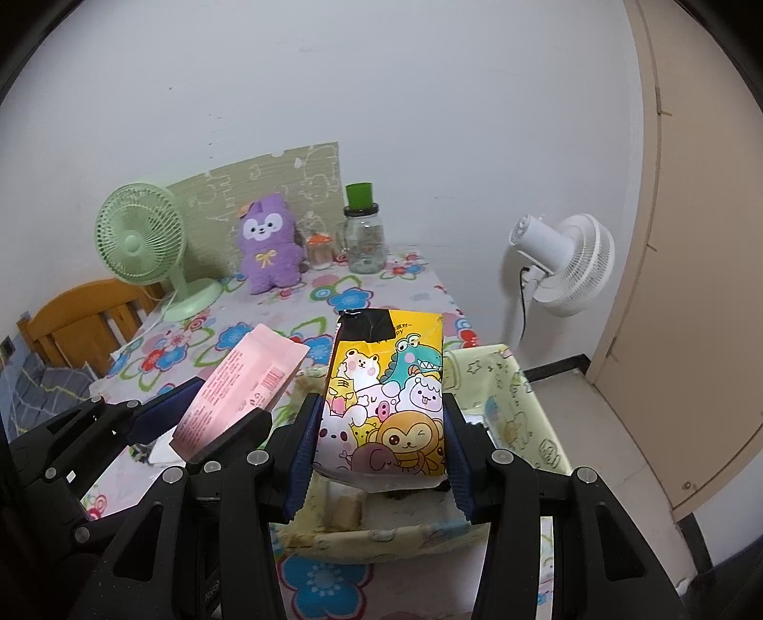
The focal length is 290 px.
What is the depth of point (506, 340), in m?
1.011
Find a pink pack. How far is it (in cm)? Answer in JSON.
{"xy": [239, 391], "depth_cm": 13.8}
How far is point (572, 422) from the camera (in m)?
1.038
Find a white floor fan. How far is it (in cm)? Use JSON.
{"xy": [568, 263], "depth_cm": 60.5}
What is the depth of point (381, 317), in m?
0.130
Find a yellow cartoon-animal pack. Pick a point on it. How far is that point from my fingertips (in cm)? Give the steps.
Where the fingertips would meet: at (381, 407), depth ≈ 12.9 cm
Yellow cartoon-animal pack: at (389, 396), depth ≈ 10.8 cm
Forward = object depth − fingertip depth = 10.8 − 12.9 = -2.1 cm
Right of the fingertips ≈ 0.3 cm
Down from the fingertips ≈ -1.0 cm
Total distance = √(forward² + right² + down²) = √((-2.1)² + 0.3² + (-1.0)²) = 2.3 cm
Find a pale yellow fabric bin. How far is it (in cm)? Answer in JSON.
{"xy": [520, 396], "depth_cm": 22.0}
